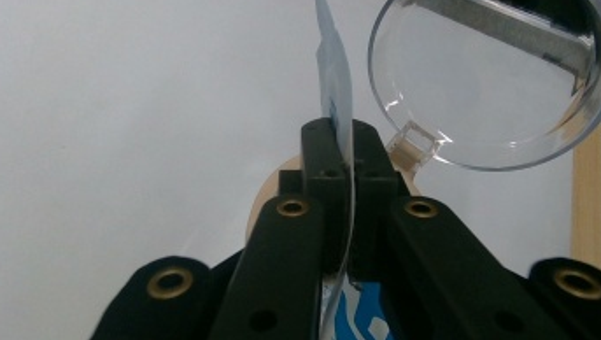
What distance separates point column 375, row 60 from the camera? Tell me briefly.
The distance from the camera to point column 375, row 60 is 14.3 cm.
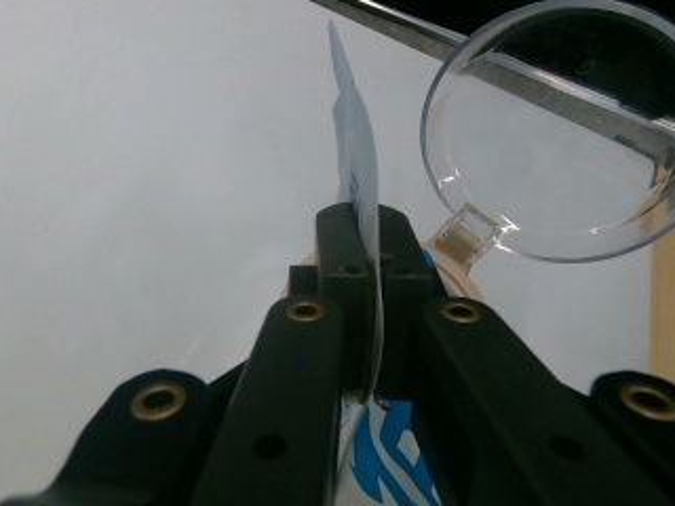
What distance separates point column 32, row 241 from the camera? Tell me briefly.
The distance from the camera to point column 32, row 241 is 23.5 cm.
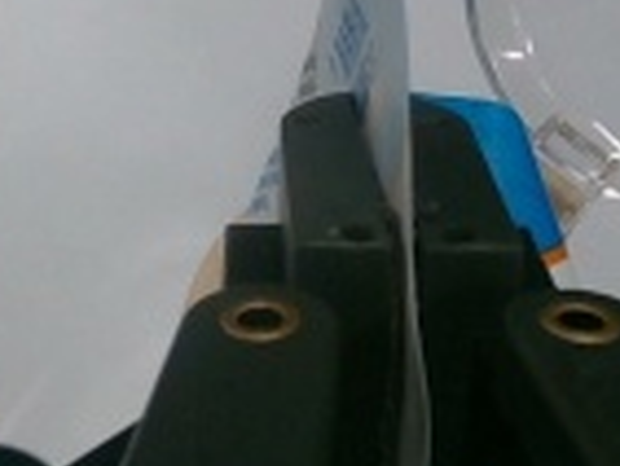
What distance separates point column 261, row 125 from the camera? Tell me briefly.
The distance from the camera to point column 261, row 125 is 30.7 cm.
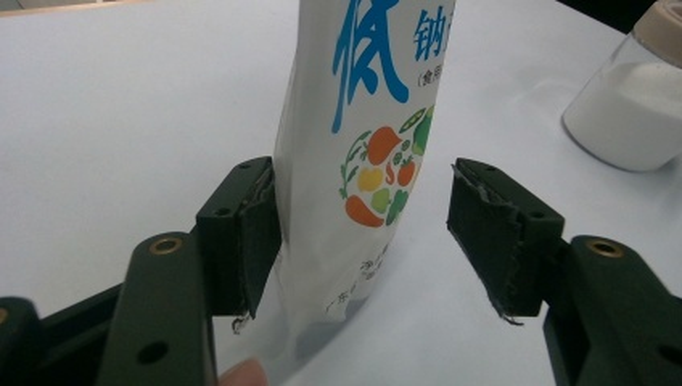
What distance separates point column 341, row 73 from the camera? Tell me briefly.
The distance from the camera to point column 341, row 73 is 8.0 cm.
